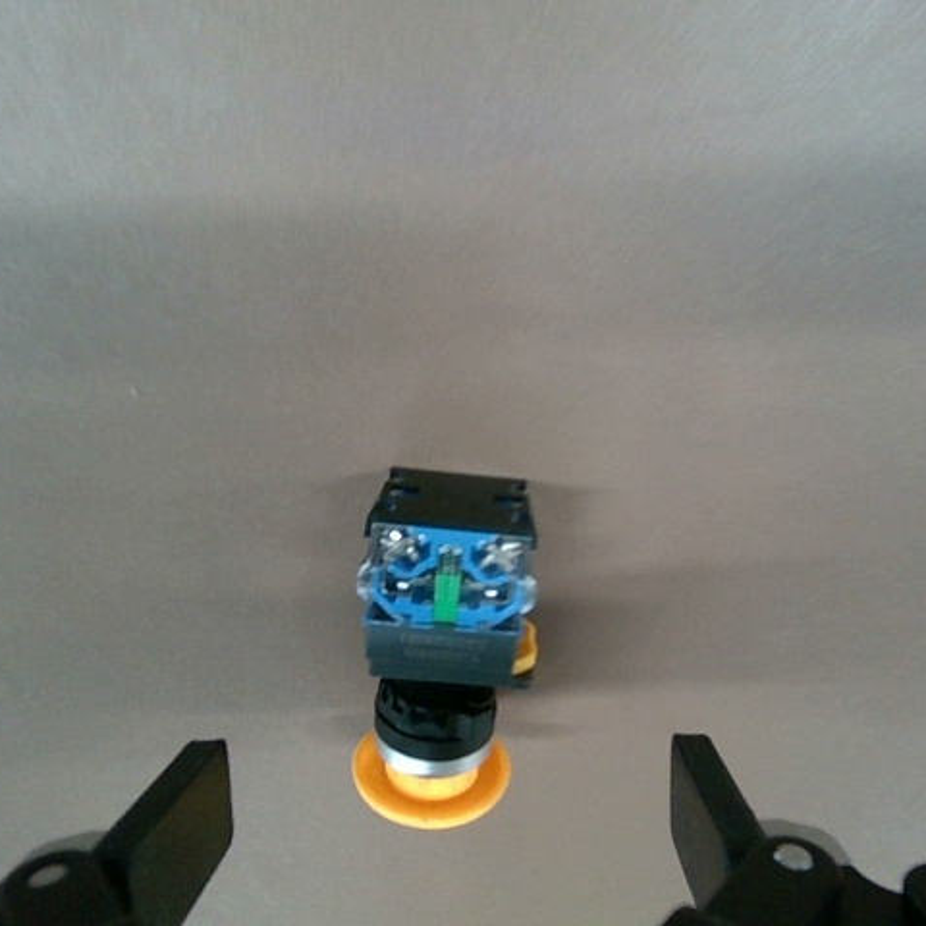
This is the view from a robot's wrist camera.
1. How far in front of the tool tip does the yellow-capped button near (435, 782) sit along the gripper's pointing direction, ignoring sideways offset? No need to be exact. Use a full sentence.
For the fingertips to be even with the yellow-capped button near (435, 782), the arm must advance 0.01 m.
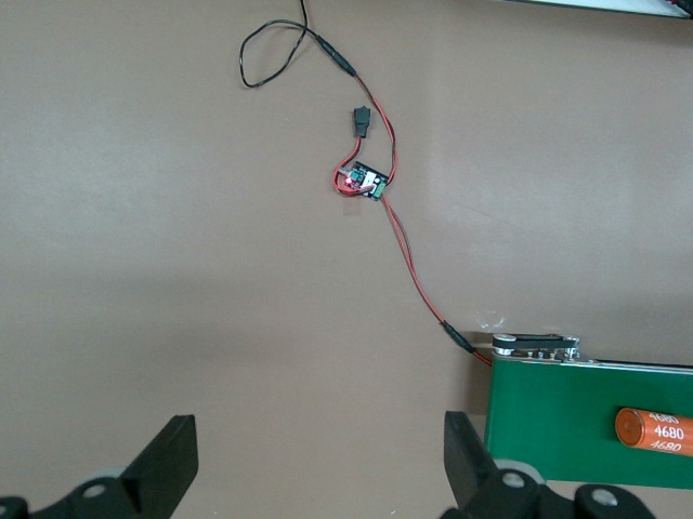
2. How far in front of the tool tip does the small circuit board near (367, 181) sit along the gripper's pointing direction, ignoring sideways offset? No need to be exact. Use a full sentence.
For the fingertips to be even with the small circuit board near (367, 181), the arm must advance 0.40 m.
